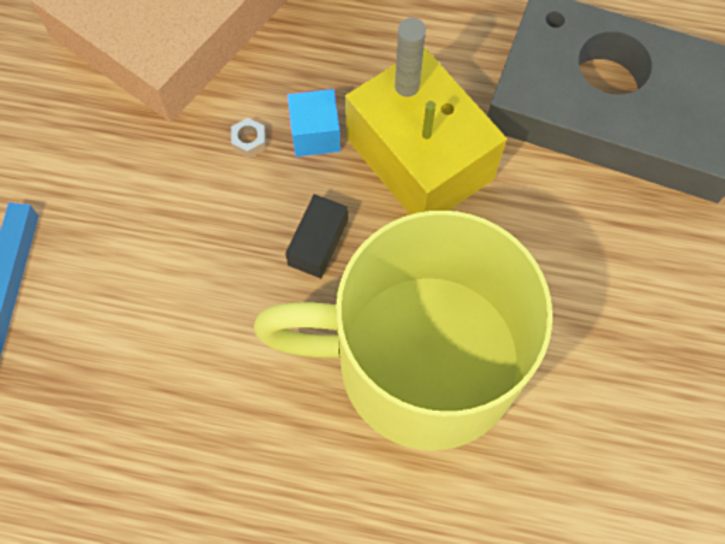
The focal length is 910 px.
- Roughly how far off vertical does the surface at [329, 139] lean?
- About 0 deg.
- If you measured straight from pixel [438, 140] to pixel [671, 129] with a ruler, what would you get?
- About 4.6 inches.
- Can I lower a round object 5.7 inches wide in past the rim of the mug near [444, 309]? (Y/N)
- N.
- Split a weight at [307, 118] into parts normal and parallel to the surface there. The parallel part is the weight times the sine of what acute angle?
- About 0 deg.
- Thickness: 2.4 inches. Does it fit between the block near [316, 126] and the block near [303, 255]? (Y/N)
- N.
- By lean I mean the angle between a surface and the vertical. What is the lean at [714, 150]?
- About 90 deg.
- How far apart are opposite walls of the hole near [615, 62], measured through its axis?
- About 1.4 inches.
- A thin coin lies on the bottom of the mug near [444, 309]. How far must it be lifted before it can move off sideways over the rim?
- About 2.9 inches.
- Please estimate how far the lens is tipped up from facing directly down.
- About 20 deg.
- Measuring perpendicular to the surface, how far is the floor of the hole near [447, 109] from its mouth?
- About 0.2 inches.
